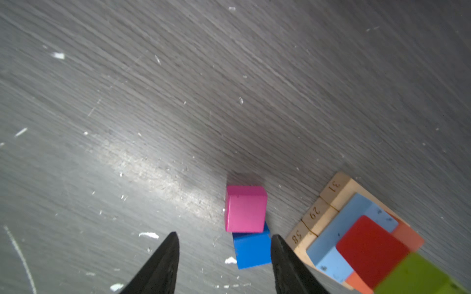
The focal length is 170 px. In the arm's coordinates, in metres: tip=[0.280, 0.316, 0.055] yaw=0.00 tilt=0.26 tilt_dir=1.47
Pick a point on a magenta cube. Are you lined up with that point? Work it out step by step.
Magenta cube: pixel (246, 198)
Spot straight below the gripper: (224, 214)
Error right in the picture ≈ 0.015 m
Error up in the picture ≈ 0.012 m
Picture right, in the arm's axes = (cos(yaw), sin(yaw)) = (cos(0.00), sin(0.00)) = (1.000, 0.000)
Picture up, in the arm's axes = (-sin(yaw), cos(yaw)) = (0.000, 1.000)
Move = error right × picture right + error up × picture up = 0.015 × (1.000, 0.000) + 0.012 × (0.000, 1.000) = (0.015, 0.012) m
New position = tip + move = (0.280, 0.316) + (0.015, 0.012) = (0.295, 0.328) m
Length of the move = √(0.015² + 0.012²) = 0.019 m
Lined up (within 0.02 m)? 0.019 < 0.02, so yes
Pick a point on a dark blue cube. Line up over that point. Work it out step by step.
Dark blue cube: pixel (252, 245)
Spot straight below the gripper: (224, 214)
Error right in the picture ≈ 0.021 m
Error up in the picture ≈ -0.026 m
Picture right, in the arm's axes = (cos(yaw), sin(yaw)) = (cos(0.00), sin(0.00)) = (1.000, 0.000)
Picture up, in the arm's axes = (-sin(yaw), cos(yaw)) = (0.000, 1.000)
Move = error right × picture right + error up × picture up = 0.021 × (1.000, 0.000) + (-0.026) × (0.000, 1.000) = (0.021, -0.026) m
New position = tip + move = (0.280, 0.316) + (0.021, -0.026) = (0.301, 0.290) m
Length of the move = √(0.021² + (-0.026)²) = 0.033 m
Lined up already (within 0.02 m)? 0.033 ≥ 0.02, so no
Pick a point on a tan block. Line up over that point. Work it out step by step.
Tan block: pixel (321, 213)
Spot straight below the gripper: (224, 214)
Error right in the picture ≈ 0.075 m
Error up in the picture ≈ -0.005 m
Picture right, in the arm's axes = (cos(yaw), sin(yaw)) = (cos(0.00), sin(0.00)) = (1.000, 0.000)
Picture up, in the arm's axes = (-sin(yaw), cos(yaw)) = (0.000, 1.000)
Move = error right × picture right + error up × picture up = 0.075 × (1.000, 0.000) + (-0.005) × (0.000, 1.000) = (0.075, -0.005) m
New position = tip + move = (0.280, 0.316) + (0.075, -0.005) = (0.355, 0.311) m
Length of the move = √(0.075² + (-0.005)²) = 0.075 m
Lined up already (within 0.02 m)? 0.075 ≥ 0.02, so no
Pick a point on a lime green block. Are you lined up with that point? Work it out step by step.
Lime green block: pixel (416, 277)
Spot straight below the gripper: (224, 214)
Error right in the picture ≈ 0.089 m
Error up in the picture ≈ -0.003 m
Picture right, in the arm's axes = (cos(yaw), sin(yaw)) = (cos(0.00), sin(0.00)) = (1.000, 0.000)
Picture up, in the arm's axes = (-sin(yaw), cos(yaw)) = (0.000, 1.000)
Move = error right × picture right + error up × picture up = 0.089 × (1.000, 0.000) + (-0.003) × (0.000, 1.000) = (0.089, -0.003) m
New position = tip + move = (0.280, 0.316) + (0.089, -0.003) = (0.369, 0.313) m
Length of the move = √(0.089² + (-0.003)²) = 0.089 m
Lined up (within 0.02 m)? 0.089 ≥ 0.02, so no
